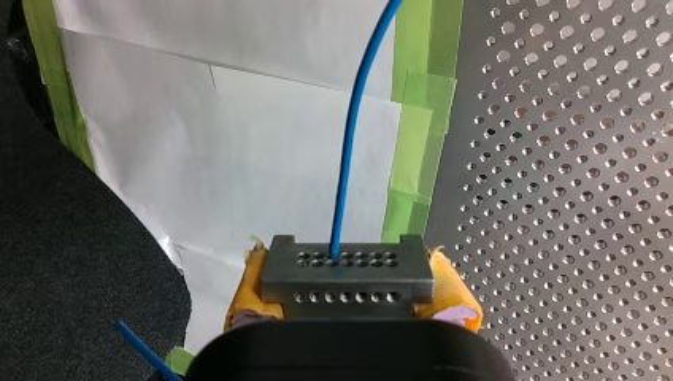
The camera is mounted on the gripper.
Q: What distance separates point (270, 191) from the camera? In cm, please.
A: 51.0
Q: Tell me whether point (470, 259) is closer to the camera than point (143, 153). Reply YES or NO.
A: YES
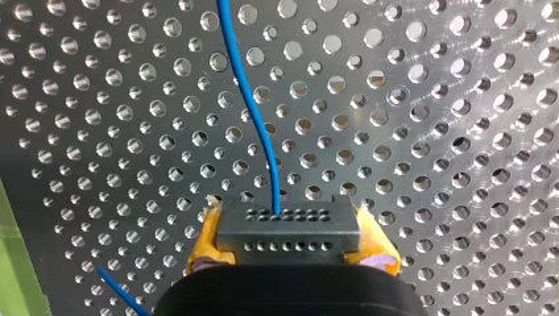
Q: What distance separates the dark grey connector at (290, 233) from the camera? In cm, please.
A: 11.0
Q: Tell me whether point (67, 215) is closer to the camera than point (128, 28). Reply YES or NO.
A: NO
